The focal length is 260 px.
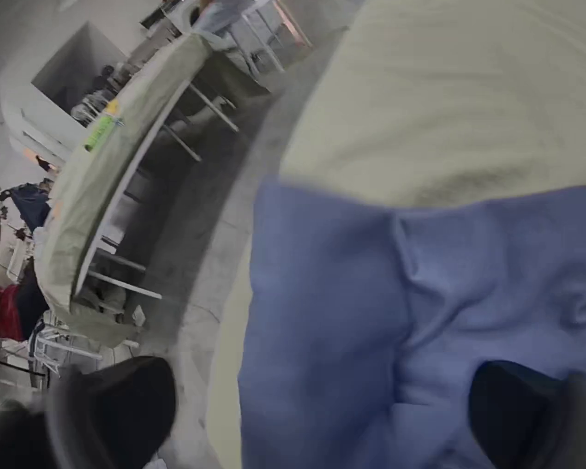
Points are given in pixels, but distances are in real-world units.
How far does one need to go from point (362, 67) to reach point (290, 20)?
4.885ft

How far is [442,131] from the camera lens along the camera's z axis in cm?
19.0

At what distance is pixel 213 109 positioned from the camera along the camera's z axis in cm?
118.9

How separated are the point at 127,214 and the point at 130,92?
1115mm

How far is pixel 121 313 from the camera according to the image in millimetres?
1236

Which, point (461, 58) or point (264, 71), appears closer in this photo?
point (461, 58)

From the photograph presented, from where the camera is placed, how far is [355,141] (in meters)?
0.235

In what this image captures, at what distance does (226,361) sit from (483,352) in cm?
19.8

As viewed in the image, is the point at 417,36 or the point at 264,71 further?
the point at 264,71

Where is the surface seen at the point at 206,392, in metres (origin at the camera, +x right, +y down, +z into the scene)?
(-0.313, 0.542, 0.782)

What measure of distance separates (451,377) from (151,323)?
50.03 inches

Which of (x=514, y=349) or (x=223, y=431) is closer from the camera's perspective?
(x=514, y=349)

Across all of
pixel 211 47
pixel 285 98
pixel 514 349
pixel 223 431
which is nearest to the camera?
pixel 514 349

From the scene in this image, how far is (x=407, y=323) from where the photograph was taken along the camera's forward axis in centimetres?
13.0

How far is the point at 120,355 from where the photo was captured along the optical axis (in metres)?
1.141

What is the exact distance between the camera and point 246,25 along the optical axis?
1170 mm

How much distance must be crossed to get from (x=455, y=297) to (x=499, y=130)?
0.509 ft

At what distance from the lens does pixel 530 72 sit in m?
0.161

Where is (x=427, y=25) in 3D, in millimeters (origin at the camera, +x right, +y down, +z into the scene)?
(190, -317, 274)

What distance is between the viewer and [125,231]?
1.625 metres

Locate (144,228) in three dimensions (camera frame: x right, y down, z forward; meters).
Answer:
(-0.918, -0.038, 1.461)

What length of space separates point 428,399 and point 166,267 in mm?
1256

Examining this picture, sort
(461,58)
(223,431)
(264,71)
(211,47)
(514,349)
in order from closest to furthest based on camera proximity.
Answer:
(514,349)
(223,431)
(461,58)
(211,47)
(264,71)
